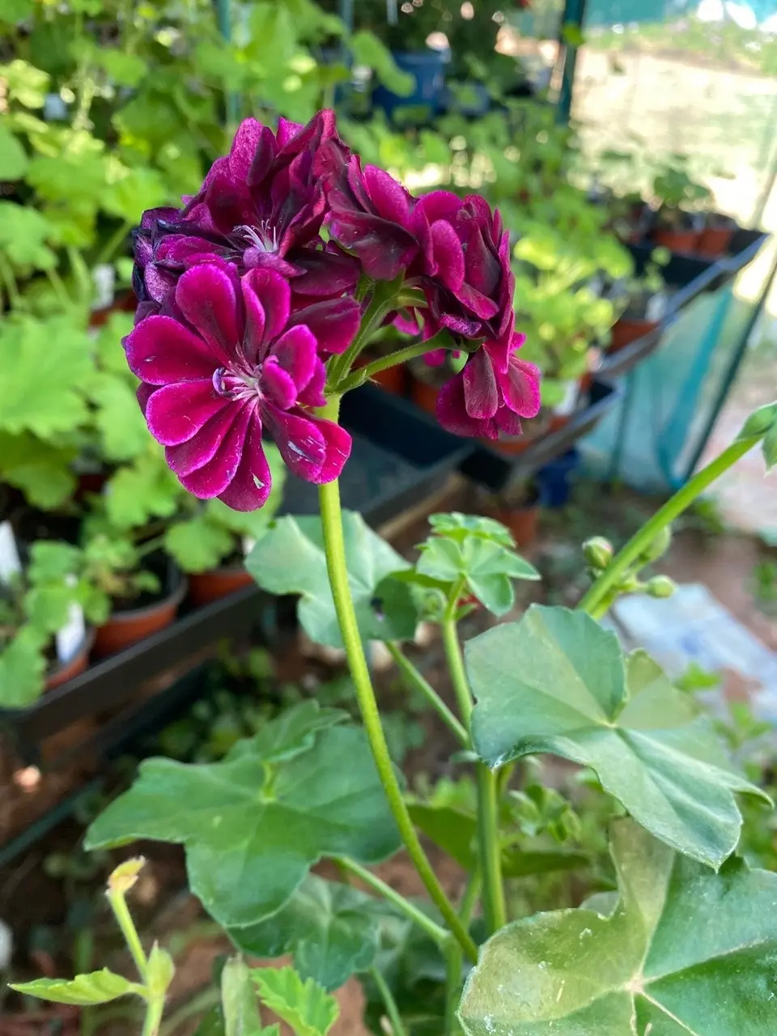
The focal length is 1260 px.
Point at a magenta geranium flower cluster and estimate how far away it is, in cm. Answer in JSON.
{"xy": [307, 307], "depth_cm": 24.1}
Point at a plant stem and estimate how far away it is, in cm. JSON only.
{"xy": [369, 696], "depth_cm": 27.5}
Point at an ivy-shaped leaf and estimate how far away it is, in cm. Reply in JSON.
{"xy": [257, 821], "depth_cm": 32.4}
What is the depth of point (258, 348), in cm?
24.0
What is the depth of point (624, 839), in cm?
29.9
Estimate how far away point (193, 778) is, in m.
0.338
